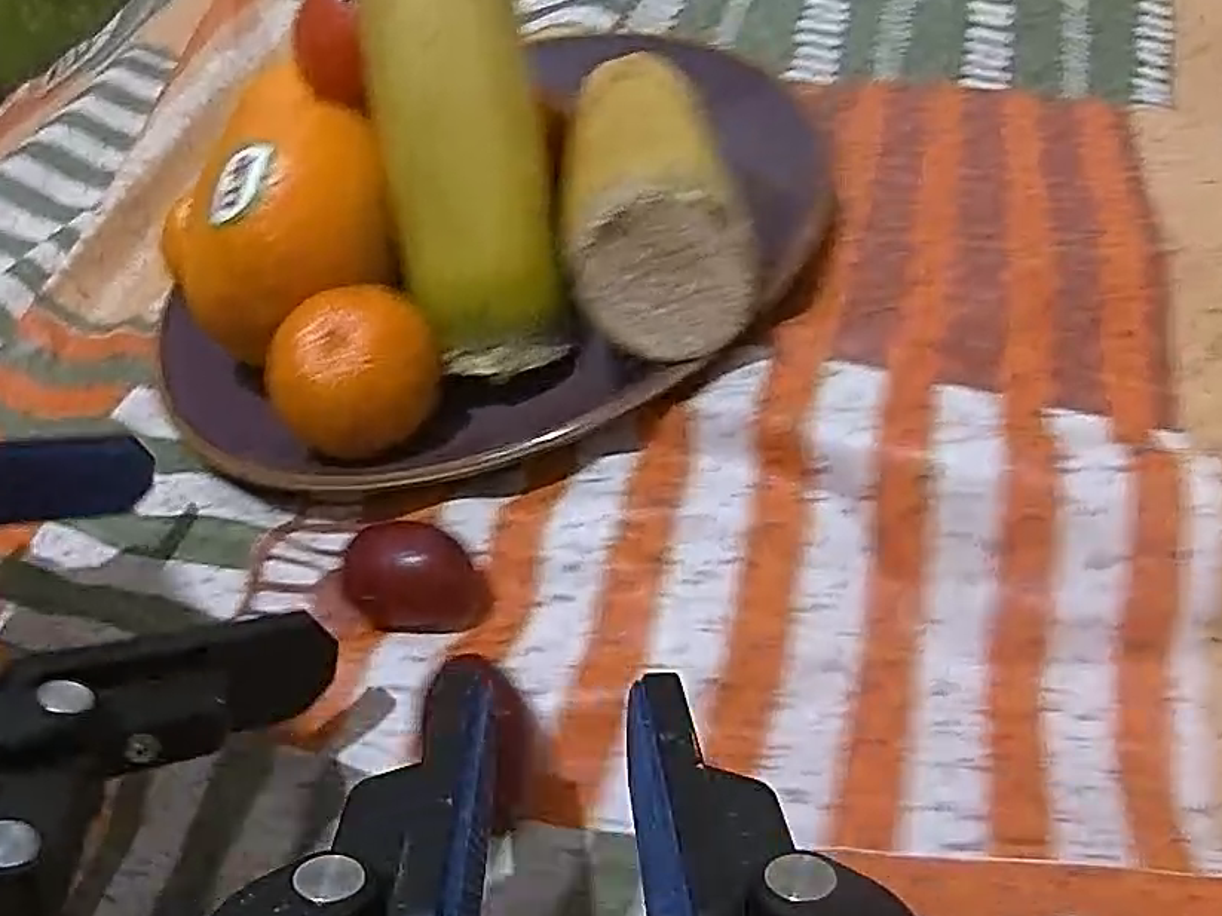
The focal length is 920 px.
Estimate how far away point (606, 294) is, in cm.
16.8
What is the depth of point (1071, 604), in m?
0.141
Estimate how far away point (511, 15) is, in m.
0.185
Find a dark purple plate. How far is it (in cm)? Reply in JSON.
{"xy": [489, 426], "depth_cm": 19.6}
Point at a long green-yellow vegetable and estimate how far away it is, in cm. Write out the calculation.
Position in the image: (456, 112)
Edges: (382, 146), (541, 114)
Size in pixels = √((541 - 382)² + (146 - 114)²) = 162 px
Real size ≈ 3.5 cm
Depth = focal length · real size / size in pixels = 920 · 3.5 / 162 = 19.9 cm
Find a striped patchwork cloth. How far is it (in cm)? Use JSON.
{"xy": [1157, 547], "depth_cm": 13.4}
